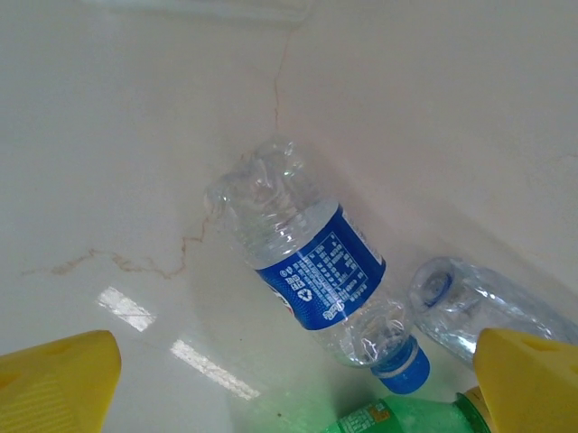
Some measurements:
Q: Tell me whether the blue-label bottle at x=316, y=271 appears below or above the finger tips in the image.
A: above
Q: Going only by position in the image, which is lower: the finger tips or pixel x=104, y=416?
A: pixel x=104, y=416
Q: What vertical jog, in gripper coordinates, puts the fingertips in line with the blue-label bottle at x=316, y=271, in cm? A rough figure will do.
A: down by 2 centimetres
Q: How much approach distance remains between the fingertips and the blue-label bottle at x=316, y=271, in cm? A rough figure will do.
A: 6 centimetres
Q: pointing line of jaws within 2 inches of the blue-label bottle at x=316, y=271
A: yes
